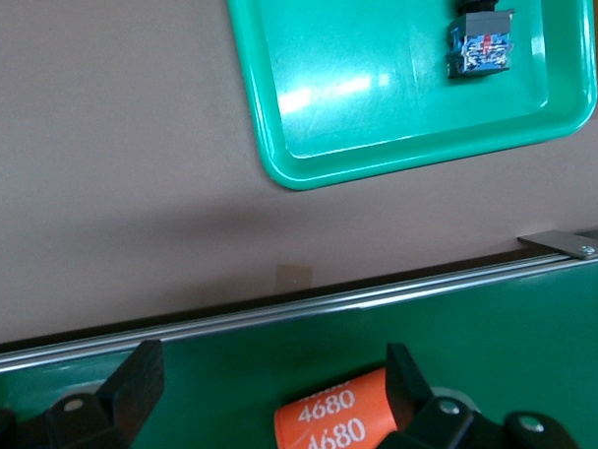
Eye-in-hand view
TCP lateral offset to the green tray at column 354, row 99 (inches; use signs: + is left) = -2
fingertips → the orange cylinder (inches) = 4
Vertical direction from the tool axis to the green tray at column 354, row 99 in wrist view = up
the green tray at column 354, row 99 ahead of fingertips along the tool axis (inches) = 6
